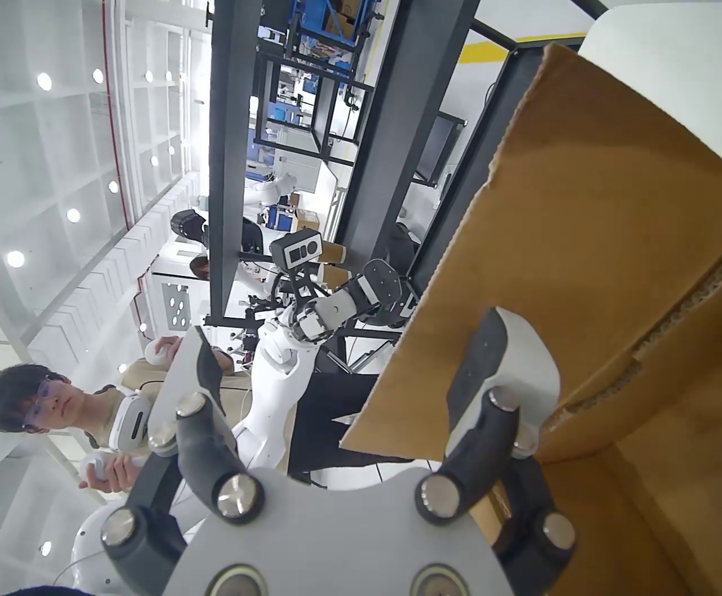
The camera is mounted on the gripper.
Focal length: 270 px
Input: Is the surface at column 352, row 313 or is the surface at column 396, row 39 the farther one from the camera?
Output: It would be the surface at column 396, row 39.
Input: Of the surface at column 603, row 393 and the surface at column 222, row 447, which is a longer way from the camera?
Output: The surface at column 603, row 393 is deeper.
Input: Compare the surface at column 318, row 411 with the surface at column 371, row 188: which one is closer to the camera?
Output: Going with the surface at column 371, row 188.
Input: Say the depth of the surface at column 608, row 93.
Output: The camera is 75 mm from the surface at column 608, row 93.
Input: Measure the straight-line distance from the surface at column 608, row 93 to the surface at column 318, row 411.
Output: Just about 943 mm.
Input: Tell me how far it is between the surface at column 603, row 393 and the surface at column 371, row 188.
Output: I'd say 575 mm.
